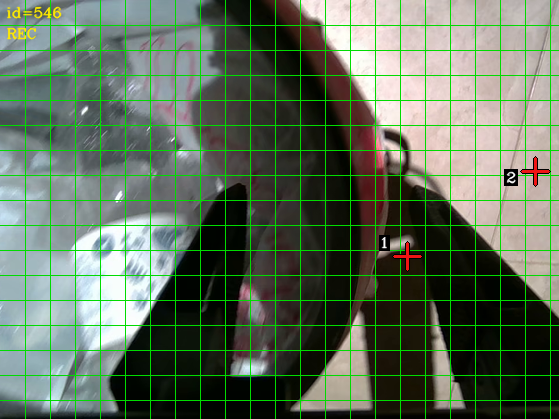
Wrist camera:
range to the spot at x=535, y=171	40.6 centimetres
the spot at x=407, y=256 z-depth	45.2 centimetres
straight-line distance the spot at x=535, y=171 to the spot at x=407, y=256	17.5 centimetres
